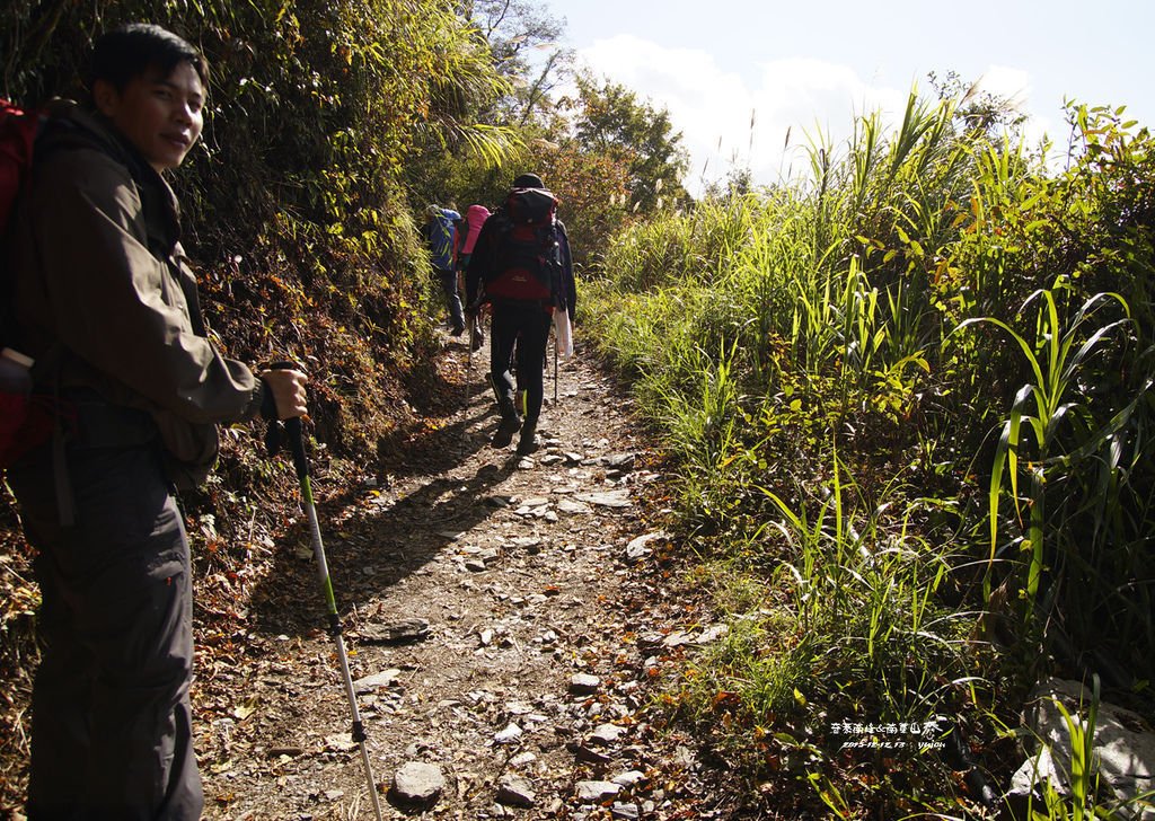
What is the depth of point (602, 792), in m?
2.71
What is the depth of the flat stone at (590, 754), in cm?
291.8
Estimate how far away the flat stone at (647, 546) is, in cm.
459.0
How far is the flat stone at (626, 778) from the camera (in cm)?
275.6
